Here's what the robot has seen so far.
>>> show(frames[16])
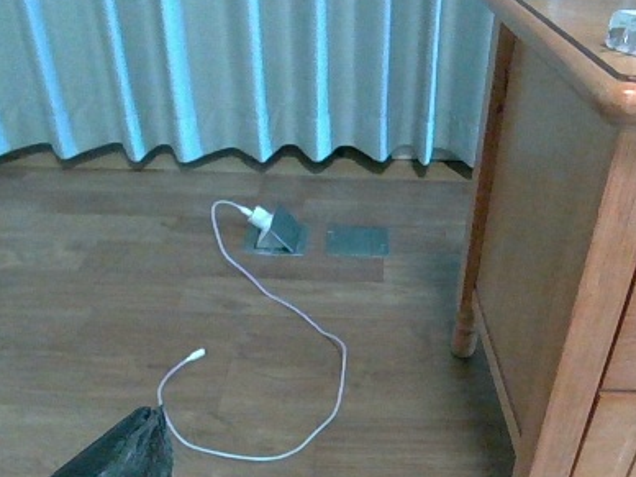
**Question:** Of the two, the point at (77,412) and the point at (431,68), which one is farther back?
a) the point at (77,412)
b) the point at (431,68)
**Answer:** b) the point at (431,68)

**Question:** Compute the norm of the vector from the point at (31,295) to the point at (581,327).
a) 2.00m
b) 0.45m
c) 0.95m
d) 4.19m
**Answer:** c) 0.95m

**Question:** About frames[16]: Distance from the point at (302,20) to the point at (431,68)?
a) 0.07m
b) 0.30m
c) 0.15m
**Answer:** b) 0.30m

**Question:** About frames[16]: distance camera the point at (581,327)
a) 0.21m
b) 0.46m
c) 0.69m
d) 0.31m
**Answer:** b) 0.46m

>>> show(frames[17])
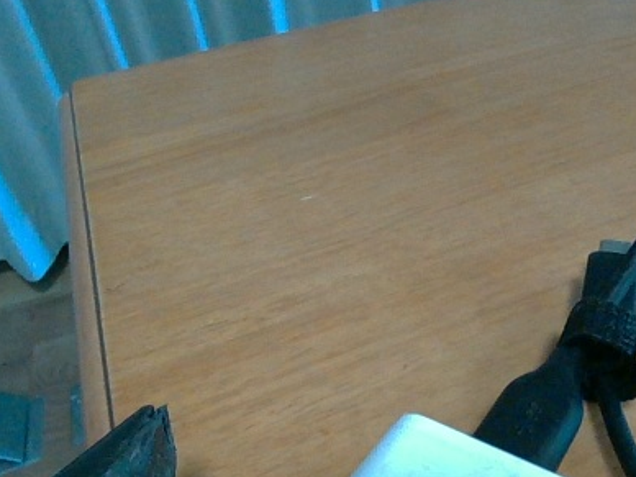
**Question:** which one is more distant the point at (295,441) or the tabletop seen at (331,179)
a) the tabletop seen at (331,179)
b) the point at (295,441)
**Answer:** a) the tabletop seen at (331,179)

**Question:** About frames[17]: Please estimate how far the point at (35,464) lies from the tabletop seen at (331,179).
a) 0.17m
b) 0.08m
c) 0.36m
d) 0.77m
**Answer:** d) 0.77m

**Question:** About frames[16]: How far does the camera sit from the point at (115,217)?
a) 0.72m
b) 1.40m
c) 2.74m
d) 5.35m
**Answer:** b) 1.40m

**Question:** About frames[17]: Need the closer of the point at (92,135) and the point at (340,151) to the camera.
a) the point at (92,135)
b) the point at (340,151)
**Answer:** b) the point at (340,151)

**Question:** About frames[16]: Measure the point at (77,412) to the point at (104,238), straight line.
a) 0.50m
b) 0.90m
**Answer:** a) 0.50m

